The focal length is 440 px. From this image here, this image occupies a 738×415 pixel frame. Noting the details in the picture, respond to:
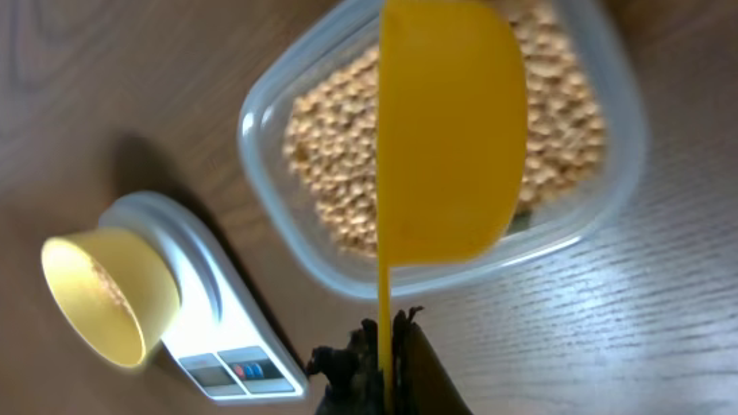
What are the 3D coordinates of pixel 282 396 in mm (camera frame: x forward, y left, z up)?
(397, 78, -172)

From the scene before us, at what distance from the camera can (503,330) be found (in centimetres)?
27.2

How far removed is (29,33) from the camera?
385 millimetres

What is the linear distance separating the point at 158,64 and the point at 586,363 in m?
0.352

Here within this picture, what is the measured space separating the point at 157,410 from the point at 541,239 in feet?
1.981

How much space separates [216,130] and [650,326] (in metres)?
0.301

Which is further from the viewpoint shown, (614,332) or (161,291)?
(161,291)

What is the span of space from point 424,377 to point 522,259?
0.112m

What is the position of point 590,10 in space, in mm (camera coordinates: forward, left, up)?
(127, -66, 59)

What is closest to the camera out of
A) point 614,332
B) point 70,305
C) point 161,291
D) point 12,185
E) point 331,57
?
point 331,57

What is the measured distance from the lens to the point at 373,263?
0.724 ft

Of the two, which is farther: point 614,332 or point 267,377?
point 267,377

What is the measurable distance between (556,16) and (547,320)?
175mm

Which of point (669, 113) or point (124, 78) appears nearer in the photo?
point (669, 113)

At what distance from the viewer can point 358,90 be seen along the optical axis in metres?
0.196

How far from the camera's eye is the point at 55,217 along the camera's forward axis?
50.2 centimetres

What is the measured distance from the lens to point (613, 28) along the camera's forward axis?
0.602 ft

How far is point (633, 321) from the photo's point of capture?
0.230 metres

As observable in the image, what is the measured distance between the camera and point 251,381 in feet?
1.335

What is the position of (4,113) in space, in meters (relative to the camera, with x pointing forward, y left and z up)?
(0.462, 0.384, 0.099)

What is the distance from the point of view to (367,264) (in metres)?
0.221

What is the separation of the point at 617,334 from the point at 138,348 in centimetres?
35.9

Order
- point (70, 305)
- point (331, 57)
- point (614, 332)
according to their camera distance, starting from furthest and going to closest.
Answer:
1. point (70, 305)
2. point (614, 332)
3. point (331, 57)
